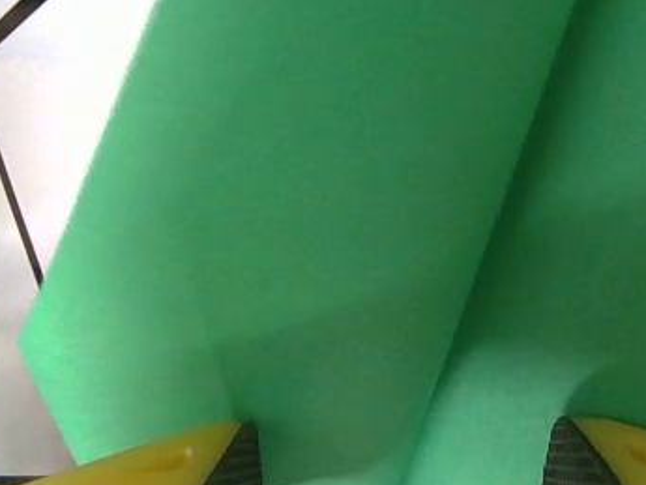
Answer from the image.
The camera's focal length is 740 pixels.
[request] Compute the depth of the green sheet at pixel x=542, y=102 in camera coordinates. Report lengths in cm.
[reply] 8.0
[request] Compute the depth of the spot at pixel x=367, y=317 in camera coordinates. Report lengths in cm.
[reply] 9.4
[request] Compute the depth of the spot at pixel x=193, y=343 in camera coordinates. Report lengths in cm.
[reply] 9.6
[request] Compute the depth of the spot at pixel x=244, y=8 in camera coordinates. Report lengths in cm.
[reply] 8.5
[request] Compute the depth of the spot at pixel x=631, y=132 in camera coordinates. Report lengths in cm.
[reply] 7.5
